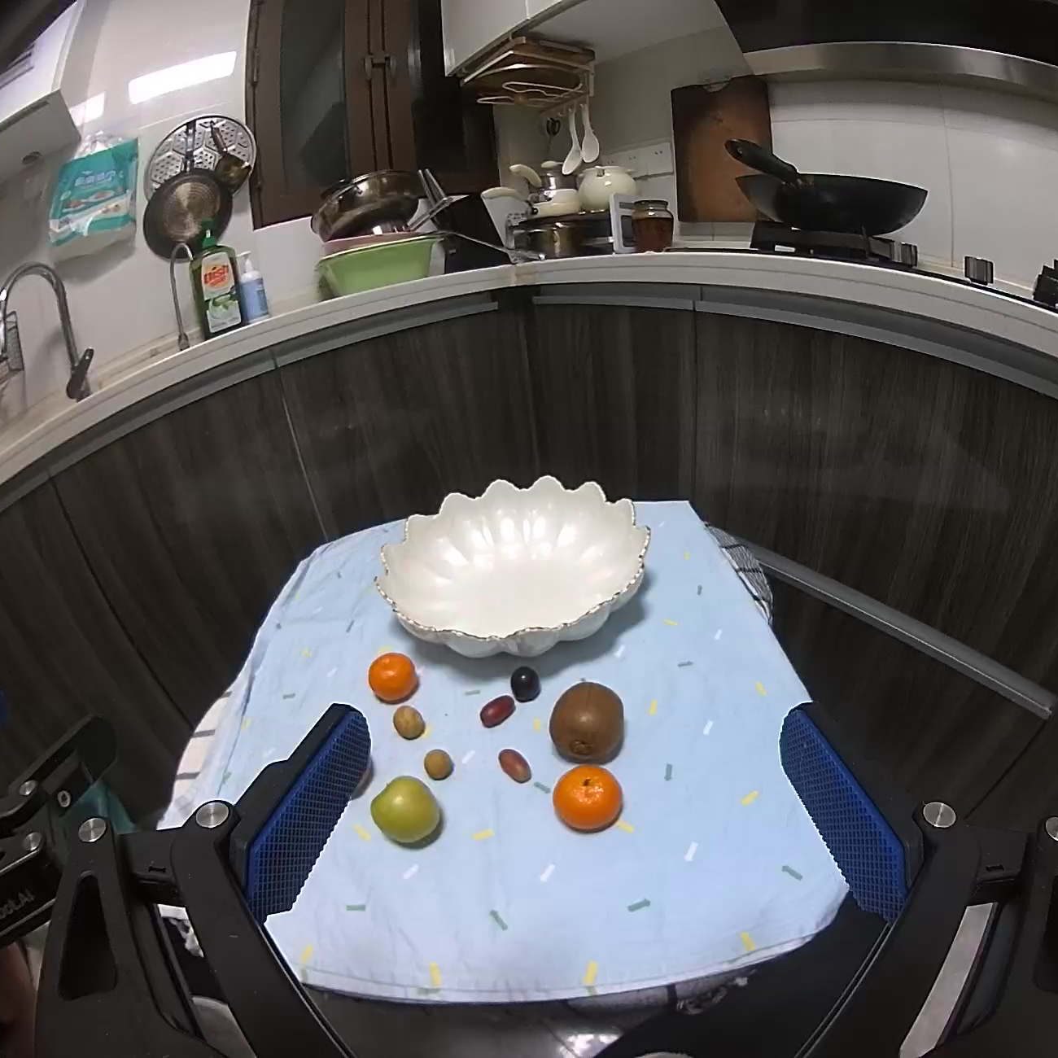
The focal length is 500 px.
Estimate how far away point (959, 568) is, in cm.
43.6
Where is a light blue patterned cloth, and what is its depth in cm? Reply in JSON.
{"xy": [713, 872], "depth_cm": 27.6}
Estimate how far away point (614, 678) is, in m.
0.441
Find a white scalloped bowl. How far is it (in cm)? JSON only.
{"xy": [514, 570], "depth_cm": 58.7}
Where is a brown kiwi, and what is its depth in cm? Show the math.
Pixel: (587, 725)
Edges: (551, 716), (623, 728)
Size in pixels = sqrt((623 - 551)^2 + (728 - 716)^2) = 73 px
Actual size ≈ 5.4 cm
Depth = focal length * actual size / size in pixels = 500 * 5.4 / 73 = 37.0 cm
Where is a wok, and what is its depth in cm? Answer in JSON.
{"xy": [799, 200], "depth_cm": 52.6}
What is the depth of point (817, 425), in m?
0.516
